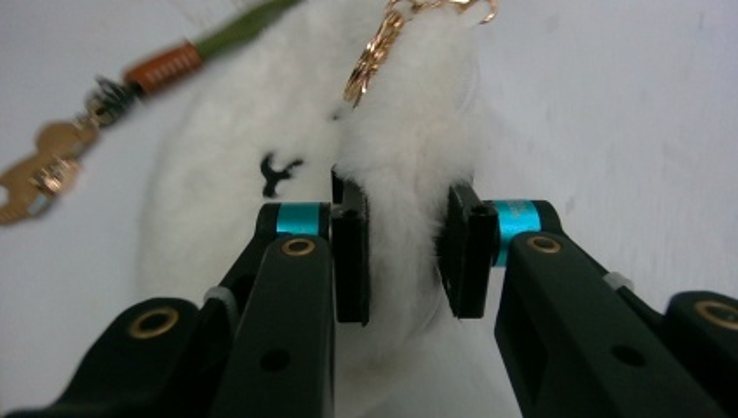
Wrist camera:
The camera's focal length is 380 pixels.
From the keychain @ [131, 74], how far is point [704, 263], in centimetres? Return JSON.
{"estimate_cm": 24.5}
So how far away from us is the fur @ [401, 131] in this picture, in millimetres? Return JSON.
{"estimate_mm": 99}
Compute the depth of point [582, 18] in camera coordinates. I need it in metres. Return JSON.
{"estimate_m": 0.174}
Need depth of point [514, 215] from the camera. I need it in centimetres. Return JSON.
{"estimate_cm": 8.6}
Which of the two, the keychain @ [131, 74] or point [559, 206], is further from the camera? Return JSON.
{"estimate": "keychain @ [131, 74]"}
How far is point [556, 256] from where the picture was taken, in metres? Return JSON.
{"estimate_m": 0.071}
